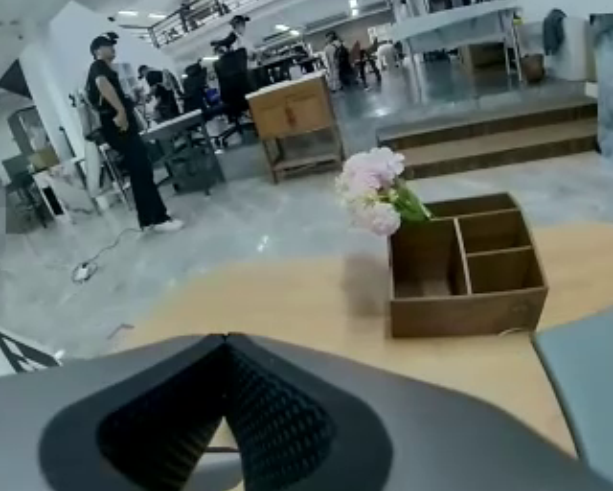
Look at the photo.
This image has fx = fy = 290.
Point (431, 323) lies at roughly 1.2 ft from the camera.
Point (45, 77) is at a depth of 7.1 ft.
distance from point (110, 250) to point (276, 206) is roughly 4.5 ft
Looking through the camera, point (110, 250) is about 6.3 ft away.
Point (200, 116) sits 7.5 ft from the camera.
